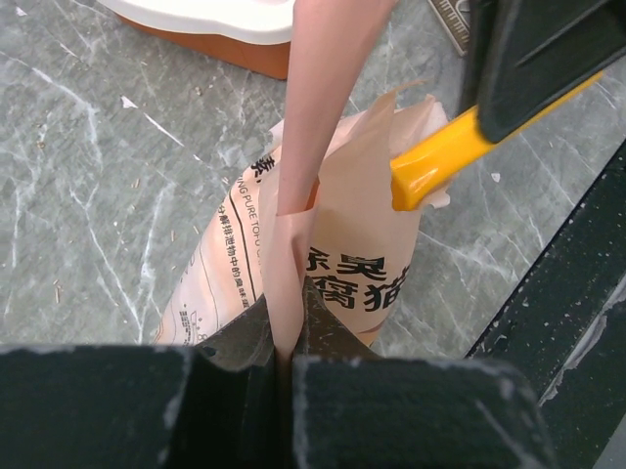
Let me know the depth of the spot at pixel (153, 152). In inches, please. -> 15.3in
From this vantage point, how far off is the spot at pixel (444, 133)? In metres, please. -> 0.186m
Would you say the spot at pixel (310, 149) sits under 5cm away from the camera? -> no
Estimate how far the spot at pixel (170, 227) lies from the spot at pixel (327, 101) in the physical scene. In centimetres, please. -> 32.8cm
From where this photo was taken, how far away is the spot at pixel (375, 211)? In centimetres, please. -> 13.9cm
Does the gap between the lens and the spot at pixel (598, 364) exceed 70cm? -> no
